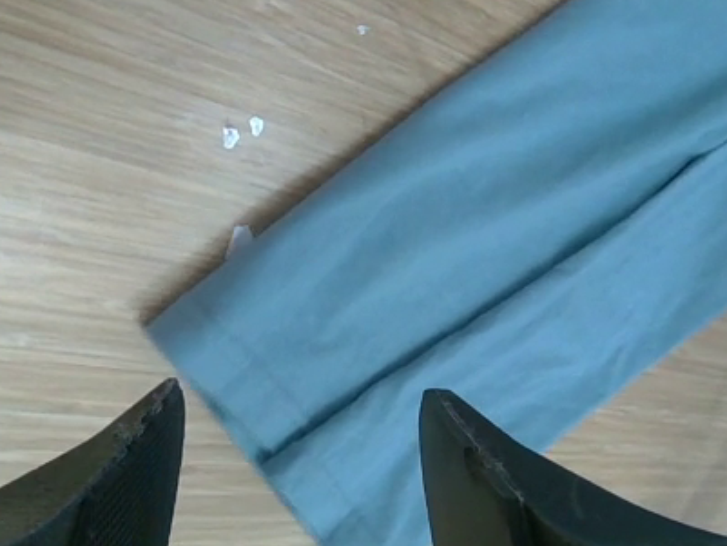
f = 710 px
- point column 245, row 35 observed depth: 240 millimetres
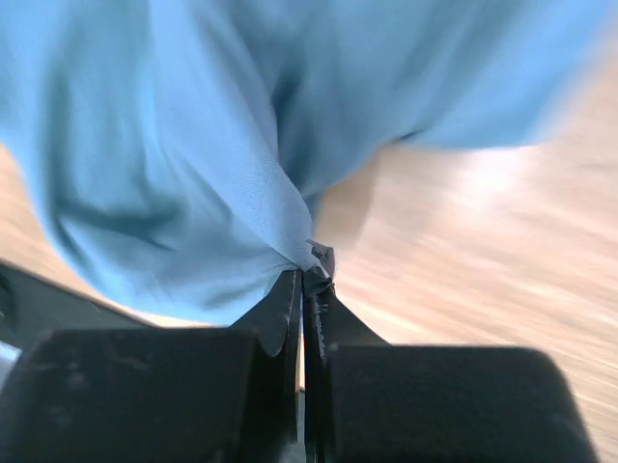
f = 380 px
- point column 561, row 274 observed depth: 224 millimetres
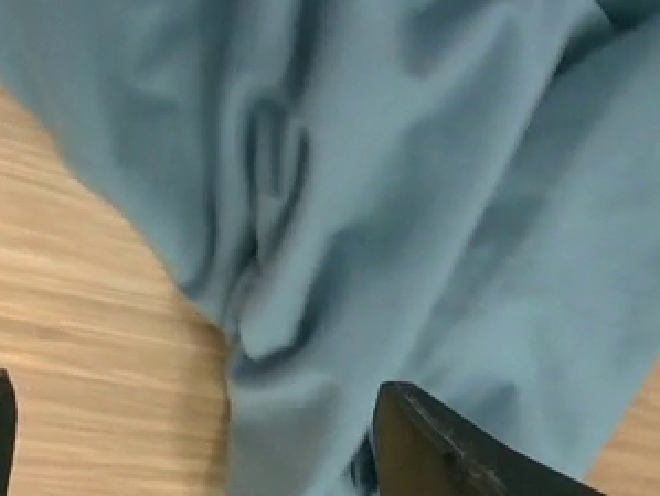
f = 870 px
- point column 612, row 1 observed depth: 286 millimetres
